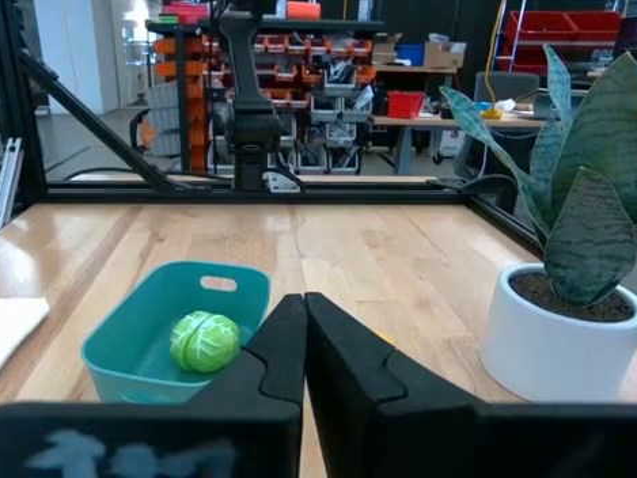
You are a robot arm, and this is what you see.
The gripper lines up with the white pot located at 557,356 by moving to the right.
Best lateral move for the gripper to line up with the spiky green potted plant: right.
